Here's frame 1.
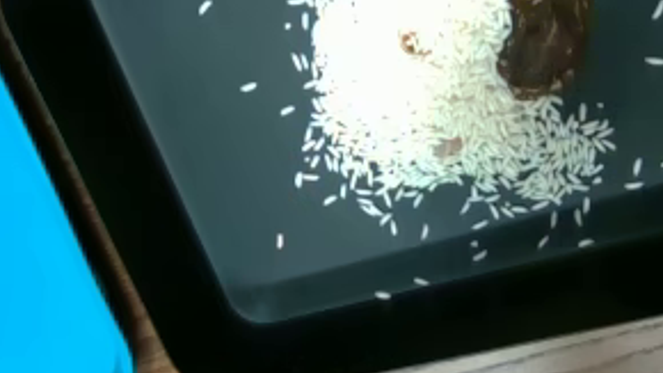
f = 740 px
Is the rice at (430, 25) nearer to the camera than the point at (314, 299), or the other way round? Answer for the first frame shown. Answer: The rice at (430, 25).
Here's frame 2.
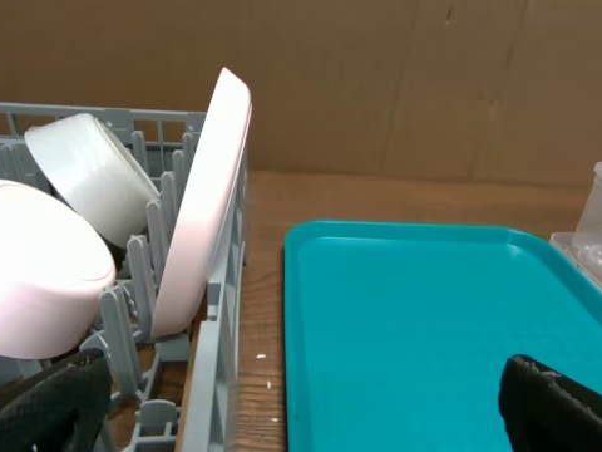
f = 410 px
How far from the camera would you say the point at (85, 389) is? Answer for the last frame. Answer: 8.5 cm.
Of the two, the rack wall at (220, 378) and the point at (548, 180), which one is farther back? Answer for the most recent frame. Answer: The point at (548, 180).
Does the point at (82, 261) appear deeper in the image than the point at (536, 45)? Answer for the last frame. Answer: Nope.
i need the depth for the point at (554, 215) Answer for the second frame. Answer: 55.8 cm.
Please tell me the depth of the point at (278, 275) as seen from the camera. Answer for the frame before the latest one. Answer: 31.5 cm.
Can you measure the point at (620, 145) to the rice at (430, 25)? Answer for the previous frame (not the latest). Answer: 8.0 cm.
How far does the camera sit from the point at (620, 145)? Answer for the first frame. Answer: 26.2 cm.
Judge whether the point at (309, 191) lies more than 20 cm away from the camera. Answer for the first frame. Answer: Yep.
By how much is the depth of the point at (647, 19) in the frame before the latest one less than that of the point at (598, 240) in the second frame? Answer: 18.6 cm.
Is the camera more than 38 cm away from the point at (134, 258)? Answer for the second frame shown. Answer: Nope.
